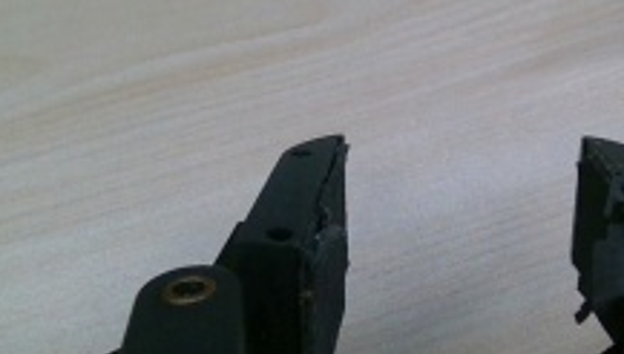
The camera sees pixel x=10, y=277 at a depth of 0.14 m.
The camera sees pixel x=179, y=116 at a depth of 0.16 m.
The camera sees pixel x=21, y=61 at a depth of 0.17 m.
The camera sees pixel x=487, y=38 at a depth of 0.17 m.
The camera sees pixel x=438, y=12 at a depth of 0.17 m.
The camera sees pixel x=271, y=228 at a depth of 0.08 m.
